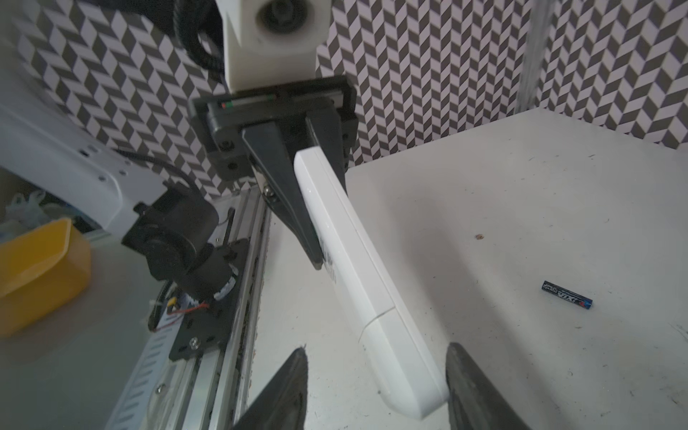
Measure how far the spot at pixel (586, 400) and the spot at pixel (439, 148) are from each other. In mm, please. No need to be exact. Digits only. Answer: 473
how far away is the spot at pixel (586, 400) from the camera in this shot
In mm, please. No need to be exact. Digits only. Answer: 189
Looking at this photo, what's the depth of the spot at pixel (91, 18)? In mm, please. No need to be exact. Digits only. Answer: 414
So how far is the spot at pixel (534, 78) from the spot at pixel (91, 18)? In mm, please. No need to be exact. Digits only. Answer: 916
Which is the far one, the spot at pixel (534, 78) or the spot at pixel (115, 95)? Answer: spot at pixel (534, 78)
